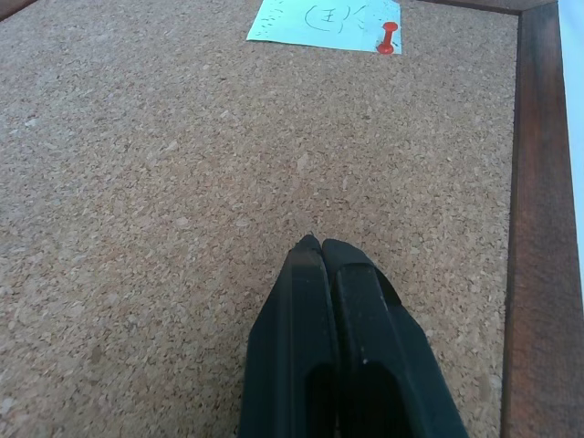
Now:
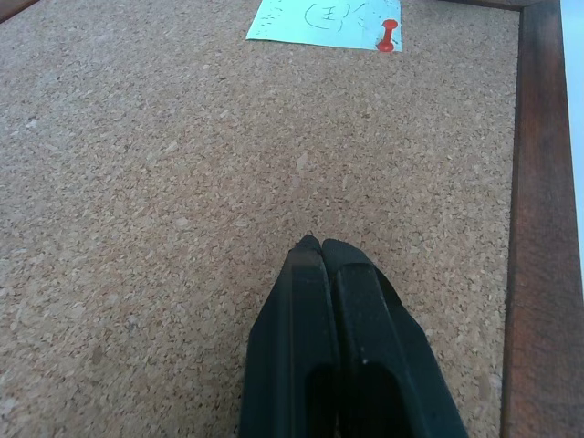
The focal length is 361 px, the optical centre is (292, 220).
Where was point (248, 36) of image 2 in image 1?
[249, 36]
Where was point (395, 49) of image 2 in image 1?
[395, 52]
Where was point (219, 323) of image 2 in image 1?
[219, 323]
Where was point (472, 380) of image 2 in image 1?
[472, 381]
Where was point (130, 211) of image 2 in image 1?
[130, 210]
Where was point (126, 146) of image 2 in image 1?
[126, 145]
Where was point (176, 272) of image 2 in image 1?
[176, 271]
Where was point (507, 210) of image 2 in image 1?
[507, 212]
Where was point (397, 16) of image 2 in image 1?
[397, 19]
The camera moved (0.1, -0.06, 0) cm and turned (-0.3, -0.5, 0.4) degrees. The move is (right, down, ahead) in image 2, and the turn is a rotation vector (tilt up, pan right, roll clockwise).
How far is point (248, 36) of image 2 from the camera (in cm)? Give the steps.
Same point in image 1: (249, 36)
Lens distortion: small
With the camera's turn undone = (249, 36) rotated by (0.3, 0.5, -0.4) degrees = (251, 34)
Parallax in x = 251 - 248 = 3 px, too small to triangulate
Depth by eye: about 17.7 cm
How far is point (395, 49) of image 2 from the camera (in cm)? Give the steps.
Same point in image 1: (395, 52)
Lens distortion: small
With the camera's turn undone = (395, 52) rotated by (0.3, 0.5, -0.4) degrees = (397, 49)
Parallax in x = 397 - 395 = 2 px, too small to triangulate
Depth by eye: about 16.8 cm
